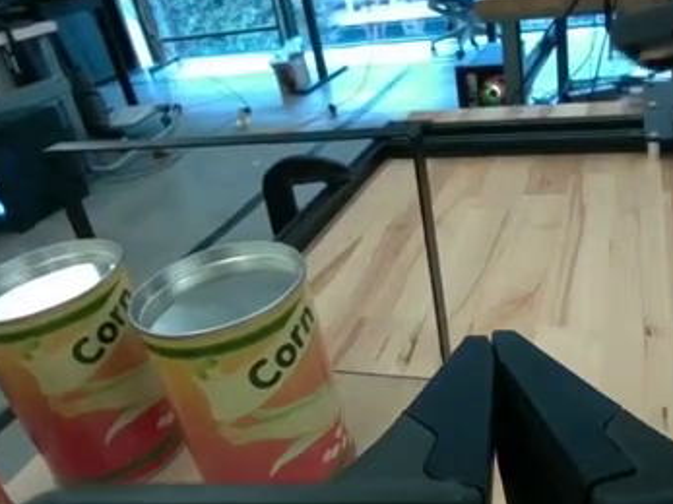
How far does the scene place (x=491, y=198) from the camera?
613mm

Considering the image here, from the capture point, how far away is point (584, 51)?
9.479 feet

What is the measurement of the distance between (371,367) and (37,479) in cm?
19.5

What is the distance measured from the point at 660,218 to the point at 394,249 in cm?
23.5

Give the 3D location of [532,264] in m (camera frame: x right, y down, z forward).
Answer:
(0.158, 0.010, 0.490)

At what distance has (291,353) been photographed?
9.52 inches

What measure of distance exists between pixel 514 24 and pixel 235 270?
1.882m

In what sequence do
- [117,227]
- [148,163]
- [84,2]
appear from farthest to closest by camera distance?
[84,2]
[148,163]
[117,227]

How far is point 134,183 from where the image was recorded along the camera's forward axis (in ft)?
11.408

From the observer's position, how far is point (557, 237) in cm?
52.0

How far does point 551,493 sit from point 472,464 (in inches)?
0.55

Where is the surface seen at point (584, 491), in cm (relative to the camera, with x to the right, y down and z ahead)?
(2.4, 2.3, 5.7)

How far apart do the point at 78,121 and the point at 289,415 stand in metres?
3.597

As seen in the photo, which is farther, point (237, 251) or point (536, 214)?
point (536, 214)

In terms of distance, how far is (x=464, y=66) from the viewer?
269.1 centimetres

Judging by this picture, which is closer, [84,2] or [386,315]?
[386,315]

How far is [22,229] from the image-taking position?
10.440 feet

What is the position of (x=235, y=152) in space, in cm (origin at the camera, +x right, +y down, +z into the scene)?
(-54.6, -55.8, 362.8)

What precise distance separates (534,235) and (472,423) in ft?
1.603

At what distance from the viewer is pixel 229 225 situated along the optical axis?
274.8 centimetres

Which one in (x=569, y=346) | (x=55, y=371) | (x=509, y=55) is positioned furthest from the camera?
(x=509, y=55)

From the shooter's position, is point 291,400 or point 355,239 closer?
point 291,400

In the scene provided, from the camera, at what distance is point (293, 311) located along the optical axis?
0.241 meters
